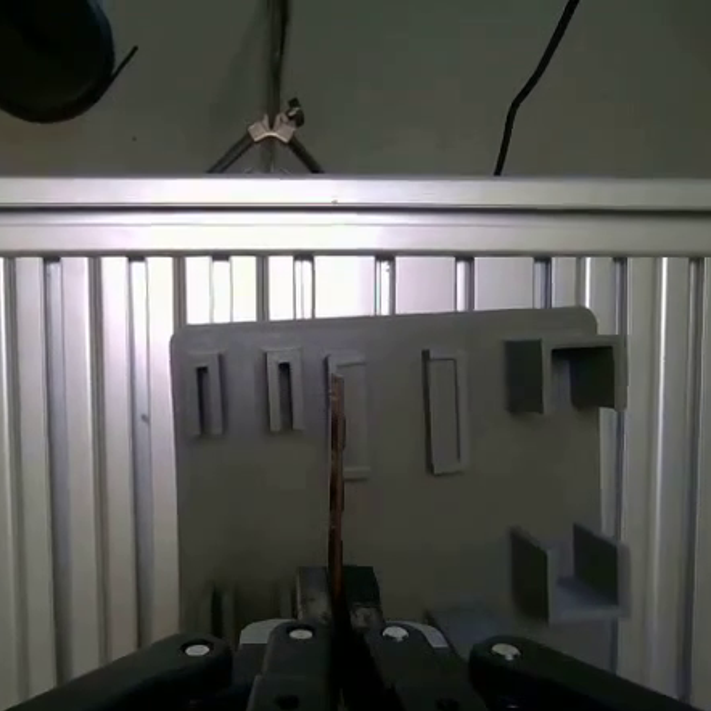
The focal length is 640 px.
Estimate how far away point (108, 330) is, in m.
0.301
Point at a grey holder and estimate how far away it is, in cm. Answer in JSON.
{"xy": [549, 594], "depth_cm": 27.7}
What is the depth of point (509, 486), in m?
0.309
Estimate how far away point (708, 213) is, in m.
0.315
